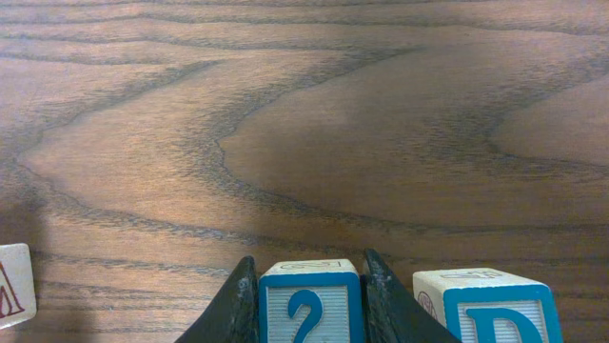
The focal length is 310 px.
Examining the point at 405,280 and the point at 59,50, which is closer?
the point at 405,280

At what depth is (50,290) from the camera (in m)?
0.122

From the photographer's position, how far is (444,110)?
125 mm

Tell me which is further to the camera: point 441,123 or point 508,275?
point 441,123

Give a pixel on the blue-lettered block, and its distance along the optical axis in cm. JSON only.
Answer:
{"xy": [487, 311], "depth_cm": 8.1}

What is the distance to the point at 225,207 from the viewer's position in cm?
12.3

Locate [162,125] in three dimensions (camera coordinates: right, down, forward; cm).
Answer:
(-5.9, -1.9, 13.1)

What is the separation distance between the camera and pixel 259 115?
0.129 m

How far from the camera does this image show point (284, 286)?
0.085 meters

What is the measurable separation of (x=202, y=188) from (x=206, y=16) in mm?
78

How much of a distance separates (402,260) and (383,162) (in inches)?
1.49

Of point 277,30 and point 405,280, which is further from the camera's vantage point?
point 277,30

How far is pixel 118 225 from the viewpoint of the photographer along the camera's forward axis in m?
0.125

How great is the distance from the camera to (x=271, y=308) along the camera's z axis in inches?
3.30

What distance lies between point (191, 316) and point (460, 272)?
99mm

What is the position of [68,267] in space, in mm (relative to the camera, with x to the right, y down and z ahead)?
(-94, 39, 123)

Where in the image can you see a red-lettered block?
[13, 286]

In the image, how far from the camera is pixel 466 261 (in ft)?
0.372

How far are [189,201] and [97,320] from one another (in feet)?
0.187
